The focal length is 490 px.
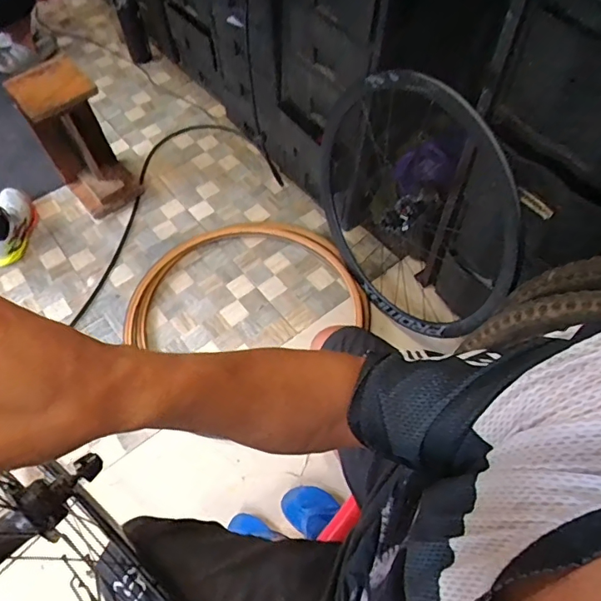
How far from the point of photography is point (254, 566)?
1.947ft

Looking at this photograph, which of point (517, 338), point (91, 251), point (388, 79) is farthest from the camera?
point (91, 251)

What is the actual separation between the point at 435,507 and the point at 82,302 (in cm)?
135.9

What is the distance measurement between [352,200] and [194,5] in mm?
909

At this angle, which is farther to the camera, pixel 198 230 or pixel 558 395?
pixel 198 230

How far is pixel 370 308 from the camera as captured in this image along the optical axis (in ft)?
4.439

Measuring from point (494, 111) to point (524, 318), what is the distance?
385 mm

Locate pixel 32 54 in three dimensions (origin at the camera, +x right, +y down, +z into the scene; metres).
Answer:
(-1.107, -1.015, 2.014)

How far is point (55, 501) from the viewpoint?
339 mm

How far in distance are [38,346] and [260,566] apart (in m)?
0.492

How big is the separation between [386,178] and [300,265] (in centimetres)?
35.9

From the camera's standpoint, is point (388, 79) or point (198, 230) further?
point (198, 230)

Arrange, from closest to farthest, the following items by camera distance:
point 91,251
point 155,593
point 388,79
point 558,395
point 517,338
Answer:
1. point 558,395
2. point 155,593
3. point 517,338
4. point 388,79
5. point 91,251

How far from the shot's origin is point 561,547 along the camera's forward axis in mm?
216

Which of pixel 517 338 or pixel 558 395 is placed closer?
pixel 558 395

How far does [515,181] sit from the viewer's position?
89.8cm

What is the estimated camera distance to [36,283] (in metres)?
1.492

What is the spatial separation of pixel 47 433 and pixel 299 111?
1342 millimetres

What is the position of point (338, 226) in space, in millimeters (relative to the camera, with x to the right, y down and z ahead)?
(112, -218, 1447)

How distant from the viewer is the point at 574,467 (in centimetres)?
23.7

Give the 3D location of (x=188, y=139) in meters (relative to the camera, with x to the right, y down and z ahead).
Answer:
(-0.405, -0.583, 1.767)

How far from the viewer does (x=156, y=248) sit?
1.531 meters

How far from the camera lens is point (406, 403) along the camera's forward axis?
1.145 ft
